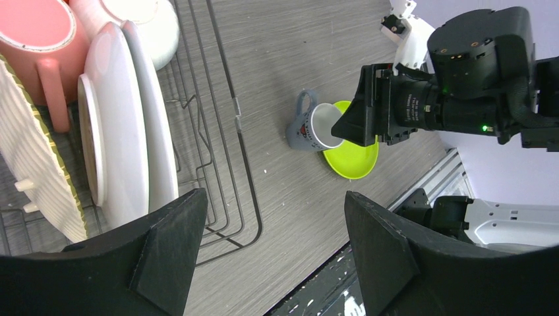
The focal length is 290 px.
farther from camera: pixel (188,138) or pixel (311,200)?
pixel (311,200)

Which is the far one, the pink mug at (39,32) or the dish rack at (238,122)?
the dish rack

How far do you reckon the dish rack at (238,122) is from the pink mug at (39,32) in centimetres?
25.3cm

the depth at pixel (218,217) in centimetres?
40.8cm

Is the separation between pixel (136,89) and the camera under 8cm? (Y/N)
N

10cm — is pixel (49,214) closer than that to the camera? (Y/N)
N

